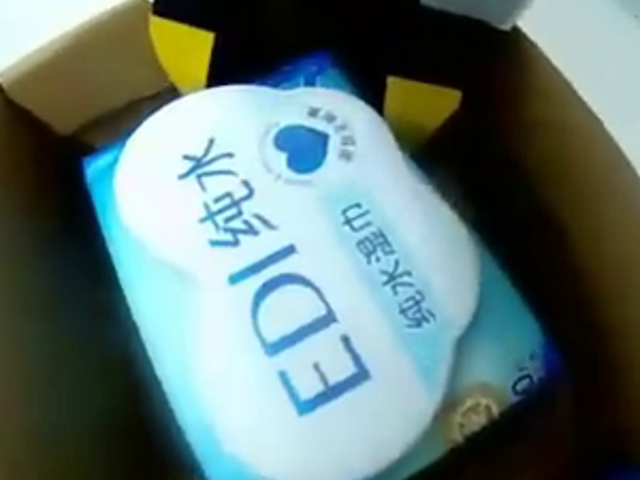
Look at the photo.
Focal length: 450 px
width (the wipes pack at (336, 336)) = 83 mm
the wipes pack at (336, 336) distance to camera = 98 mm
